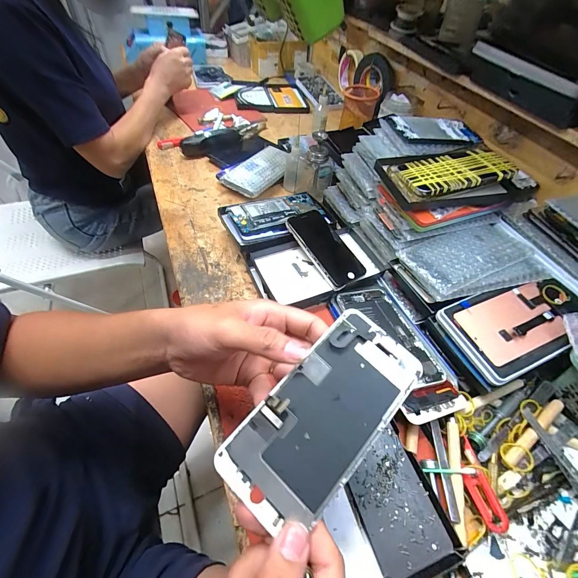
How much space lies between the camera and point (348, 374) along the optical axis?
224 millimetres

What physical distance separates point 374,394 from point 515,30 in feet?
1.849

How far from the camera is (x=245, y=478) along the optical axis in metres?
0.193

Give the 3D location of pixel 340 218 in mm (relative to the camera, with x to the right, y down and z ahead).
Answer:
(90, -124, 516)

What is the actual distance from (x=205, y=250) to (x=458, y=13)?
1.736ft

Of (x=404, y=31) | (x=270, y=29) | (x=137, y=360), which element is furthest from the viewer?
(x=270, y=29)

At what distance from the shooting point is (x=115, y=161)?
1.872 feet

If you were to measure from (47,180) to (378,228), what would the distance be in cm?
68.7

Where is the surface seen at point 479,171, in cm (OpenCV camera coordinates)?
(24.5, -15.1, 37.8)

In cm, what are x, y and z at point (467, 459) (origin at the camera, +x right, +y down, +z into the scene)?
(18.0, 17.2, 29.7)

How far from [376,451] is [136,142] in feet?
2.278

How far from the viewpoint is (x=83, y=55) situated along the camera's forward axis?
1.725 ft

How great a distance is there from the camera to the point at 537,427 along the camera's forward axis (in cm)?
31.3

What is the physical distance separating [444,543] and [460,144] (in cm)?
49.1

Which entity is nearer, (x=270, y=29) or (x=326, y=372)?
(x=326, y=372)

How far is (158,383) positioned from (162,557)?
0.776 ft

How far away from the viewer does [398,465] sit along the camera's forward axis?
286mm

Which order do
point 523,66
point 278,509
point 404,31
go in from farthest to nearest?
point 404,31 > point 523,66 > point 278,509

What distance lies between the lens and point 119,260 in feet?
2.569

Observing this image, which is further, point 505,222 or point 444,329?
point 505,222

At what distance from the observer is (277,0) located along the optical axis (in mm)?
345

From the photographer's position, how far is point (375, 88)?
26.51 inches

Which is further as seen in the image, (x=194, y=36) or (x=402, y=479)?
(x=194, y=36)
